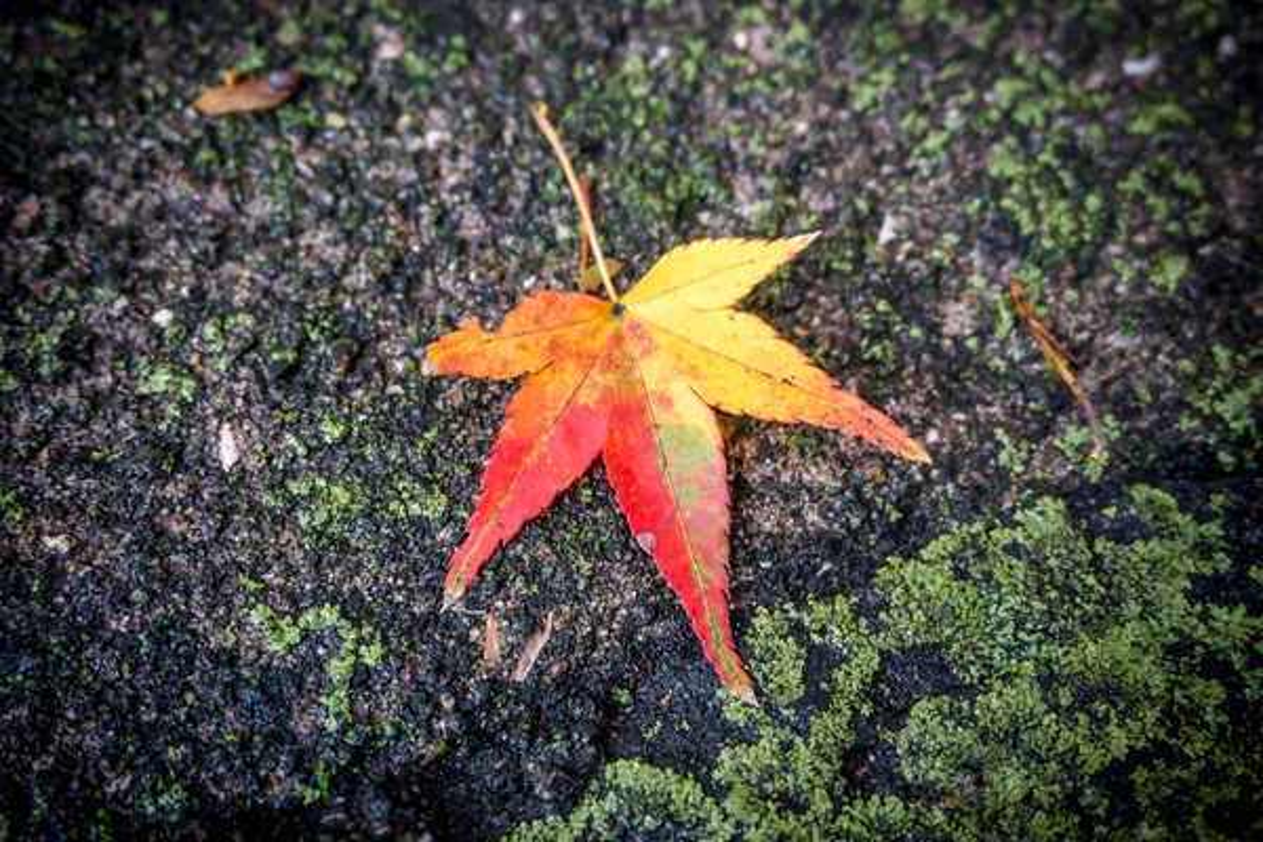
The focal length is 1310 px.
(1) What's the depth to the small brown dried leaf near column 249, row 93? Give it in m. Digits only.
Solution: 0.170
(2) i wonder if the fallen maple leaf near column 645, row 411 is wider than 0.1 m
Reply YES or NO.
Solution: NO
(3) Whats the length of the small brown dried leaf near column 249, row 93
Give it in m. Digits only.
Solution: 0.014
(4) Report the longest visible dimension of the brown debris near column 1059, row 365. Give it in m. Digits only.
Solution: 0.023
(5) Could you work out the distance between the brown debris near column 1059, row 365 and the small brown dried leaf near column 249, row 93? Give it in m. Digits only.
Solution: 0.108
